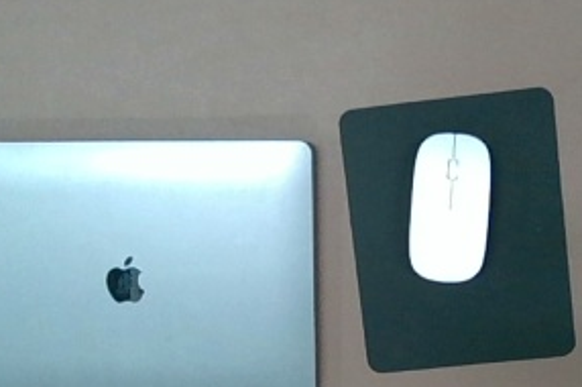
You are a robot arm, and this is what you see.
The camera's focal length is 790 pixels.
longest extent of the mouse: 4.4 inches
width (the mouse): 2.3 inches
lens-to-mouse distance: 23.2 inches
viewer distance to the silver laptop: 24.3 inches
